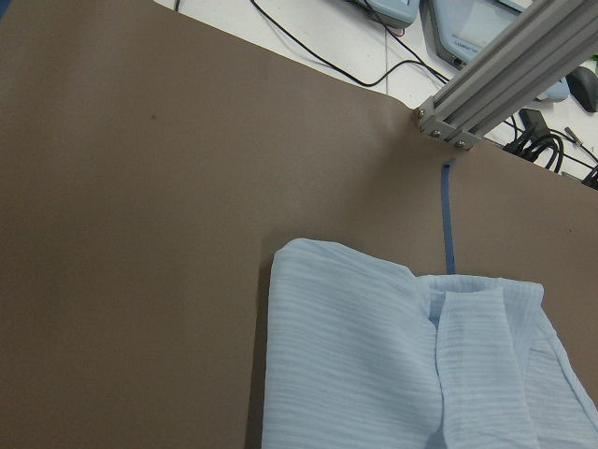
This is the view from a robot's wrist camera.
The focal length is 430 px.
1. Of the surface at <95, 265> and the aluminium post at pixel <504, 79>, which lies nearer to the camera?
the surface at <95, 265>
